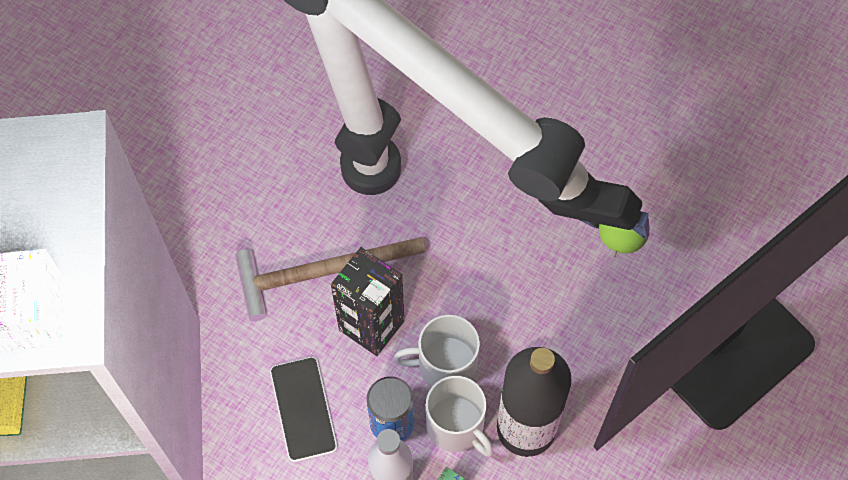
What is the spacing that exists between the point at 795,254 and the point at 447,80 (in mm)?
496

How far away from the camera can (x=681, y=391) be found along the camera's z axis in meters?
2.00

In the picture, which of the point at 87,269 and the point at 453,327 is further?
the point at 453,327

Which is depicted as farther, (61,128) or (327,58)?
(327,58)

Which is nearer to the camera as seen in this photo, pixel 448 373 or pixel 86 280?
pixel 86 280

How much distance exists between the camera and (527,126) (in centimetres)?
171.1

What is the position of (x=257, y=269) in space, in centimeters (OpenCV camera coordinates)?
(-25.8, 4.6, 209.5)

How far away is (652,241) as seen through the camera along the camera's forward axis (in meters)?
2.11

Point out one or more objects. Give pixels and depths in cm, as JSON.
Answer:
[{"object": "box", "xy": [368, 301], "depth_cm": 186.9}, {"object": "phone", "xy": [303, 409], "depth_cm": 199.5}]

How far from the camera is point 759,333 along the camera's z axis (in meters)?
2.04

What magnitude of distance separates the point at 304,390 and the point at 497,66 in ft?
2.09

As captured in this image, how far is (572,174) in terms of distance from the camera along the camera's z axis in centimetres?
174.2

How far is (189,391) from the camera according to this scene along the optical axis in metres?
1.90

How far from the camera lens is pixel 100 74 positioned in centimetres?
223.7

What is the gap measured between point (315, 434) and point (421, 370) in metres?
0.18

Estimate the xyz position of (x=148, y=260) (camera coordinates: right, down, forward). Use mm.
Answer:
(-336, 25, 1652)

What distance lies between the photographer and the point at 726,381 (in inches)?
79.05

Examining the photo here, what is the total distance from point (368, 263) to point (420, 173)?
1.021ft
